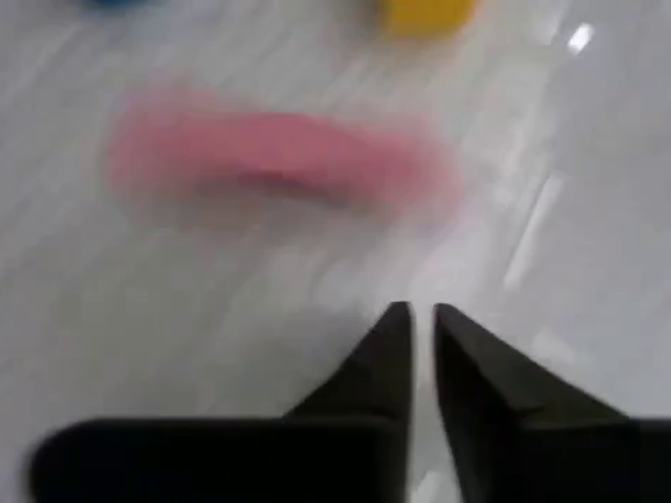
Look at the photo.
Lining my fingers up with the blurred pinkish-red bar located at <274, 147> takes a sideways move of 4.1 cm left.
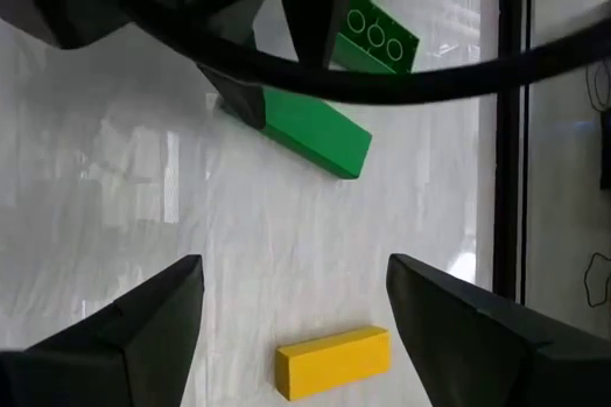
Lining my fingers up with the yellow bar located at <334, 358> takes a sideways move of 3.5 cm right.
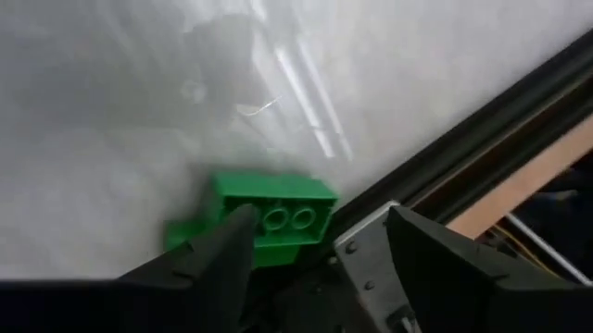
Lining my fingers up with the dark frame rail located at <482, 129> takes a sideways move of 12.3 cm right.
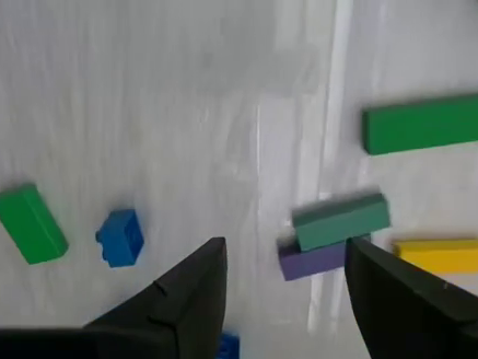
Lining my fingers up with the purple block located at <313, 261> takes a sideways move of 4.1 cm right.
